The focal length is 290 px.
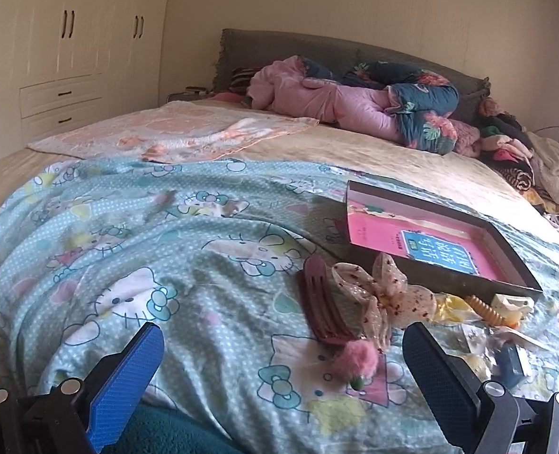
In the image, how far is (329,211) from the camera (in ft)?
1.508

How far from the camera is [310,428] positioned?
0.174m

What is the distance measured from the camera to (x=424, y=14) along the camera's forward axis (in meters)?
1.686

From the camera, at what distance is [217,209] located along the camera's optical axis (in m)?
0.427

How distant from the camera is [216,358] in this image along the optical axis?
0.689ft

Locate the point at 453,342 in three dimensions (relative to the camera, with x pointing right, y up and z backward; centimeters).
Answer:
(17.5, -11.2, -23.8)

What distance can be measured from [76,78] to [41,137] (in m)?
0.513

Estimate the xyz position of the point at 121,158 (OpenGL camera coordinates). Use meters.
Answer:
(-0.313, 0.140, -0.510)

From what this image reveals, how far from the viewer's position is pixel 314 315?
0.256 m

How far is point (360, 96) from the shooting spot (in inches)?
50.77

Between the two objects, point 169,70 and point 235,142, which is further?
point 169,70

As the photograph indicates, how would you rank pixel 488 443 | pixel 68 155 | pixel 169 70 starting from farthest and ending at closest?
pixel 169 70
pixel 68 155
pixel 488 443

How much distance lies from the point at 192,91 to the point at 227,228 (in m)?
2.540

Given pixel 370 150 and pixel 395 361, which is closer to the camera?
pixel 395 361

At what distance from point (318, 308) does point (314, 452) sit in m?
0.135

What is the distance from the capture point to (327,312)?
0.263m

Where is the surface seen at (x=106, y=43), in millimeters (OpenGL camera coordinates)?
(-1388, 1518, -1708)

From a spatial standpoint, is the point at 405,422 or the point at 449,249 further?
the point at 449,249

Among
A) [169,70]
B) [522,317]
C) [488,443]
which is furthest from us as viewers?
[169,70]

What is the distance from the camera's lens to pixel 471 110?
1.713m

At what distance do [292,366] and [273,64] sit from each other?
208.9 centimetres

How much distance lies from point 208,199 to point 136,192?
119 millimetres

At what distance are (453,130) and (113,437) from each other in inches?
60.74
